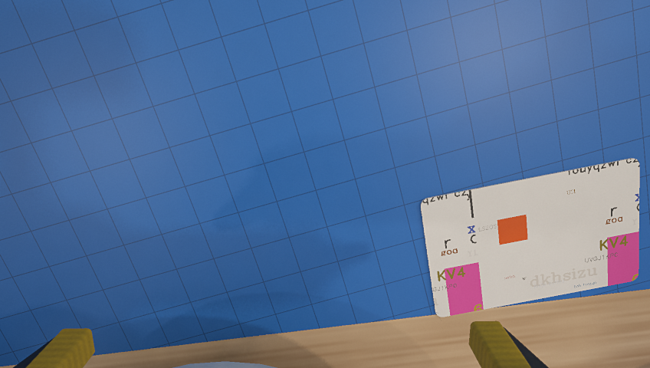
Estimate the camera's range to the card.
181 millimetres.
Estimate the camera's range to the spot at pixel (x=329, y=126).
166 millimetres.
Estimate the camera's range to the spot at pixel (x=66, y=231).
174 millimetres.
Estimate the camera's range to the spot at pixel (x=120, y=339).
189 millimetres.
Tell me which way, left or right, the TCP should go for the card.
Right.
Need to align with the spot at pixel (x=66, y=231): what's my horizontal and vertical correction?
Left by 88 millimetres / up by 7 millimetres.
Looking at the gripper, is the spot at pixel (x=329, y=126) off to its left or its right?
Right.
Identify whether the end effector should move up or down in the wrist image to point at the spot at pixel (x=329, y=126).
Up.
